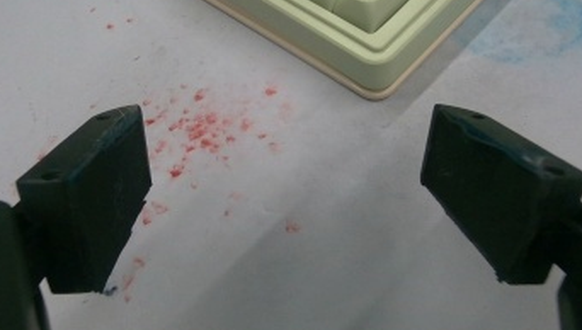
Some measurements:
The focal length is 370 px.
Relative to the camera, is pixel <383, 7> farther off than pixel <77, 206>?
Yes

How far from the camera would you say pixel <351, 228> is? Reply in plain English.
The distance from the camera to pixel <351, 228> is 12.1 centimeters.

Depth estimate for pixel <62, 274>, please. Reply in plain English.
Pixel <62, 274> sits 7.0 centimeters from the camera.

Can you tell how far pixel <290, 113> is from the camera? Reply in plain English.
The depth at pixel <290, 113> is 14.5 centimeters.

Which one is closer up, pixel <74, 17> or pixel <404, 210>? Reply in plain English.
Between pixel <74, 17> and pixel <404, 210>, the one that comes first in depth is pixel <404, 210>.

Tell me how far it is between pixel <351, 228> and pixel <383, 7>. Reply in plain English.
The real-world distance between pixel <351, 228> and pixel <383, 7> is approximately 7.4 centimeters.

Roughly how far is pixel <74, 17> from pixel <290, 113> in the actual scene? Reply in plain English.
Taking depth into account, pixel <74, 17> and pixel <290, 113> are 15.5 centimeters apart.

